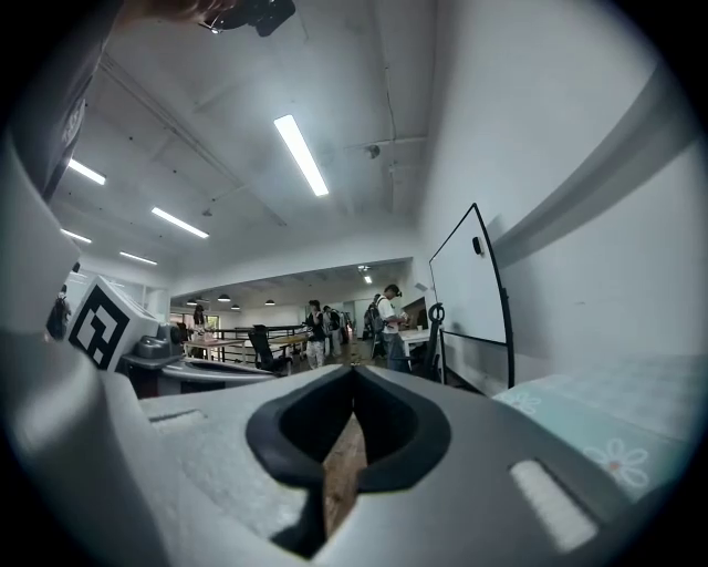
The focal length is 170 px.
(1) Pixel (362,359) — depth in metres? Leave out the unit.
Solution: 4.48
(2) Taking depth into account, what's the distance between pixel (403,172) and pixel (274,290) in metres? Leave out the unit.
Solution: 4.77
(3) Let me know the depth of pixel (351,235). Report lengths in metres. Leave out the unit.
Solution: 3.53
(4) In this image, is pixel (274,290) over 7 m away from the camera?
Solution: No
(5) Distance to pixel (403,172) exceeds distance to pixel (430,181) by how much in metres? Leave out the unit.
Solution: 0.38
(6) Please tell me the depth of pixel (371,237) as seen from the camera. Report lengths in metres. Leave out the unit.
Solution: 3.44
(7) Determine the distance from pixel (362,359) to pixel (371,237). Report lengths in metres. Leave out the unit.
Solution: 3.31
